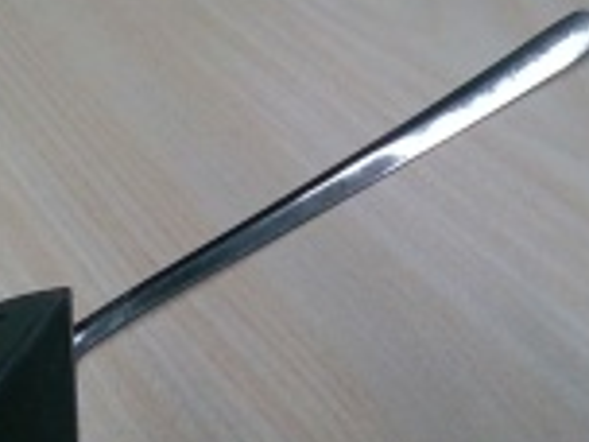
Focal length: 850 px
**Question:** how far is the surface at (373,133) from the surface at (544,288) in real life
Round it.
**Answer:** About 5cm

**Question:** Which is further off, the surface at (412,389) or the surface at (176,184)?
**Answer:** The surface at (176,184)

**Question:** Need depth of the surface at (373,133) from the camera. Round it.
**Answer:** About 18cm

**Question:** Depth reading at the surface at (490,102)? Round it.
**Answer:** About 18cm

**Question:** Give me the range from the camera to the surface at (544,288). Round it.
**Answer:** About 16cm

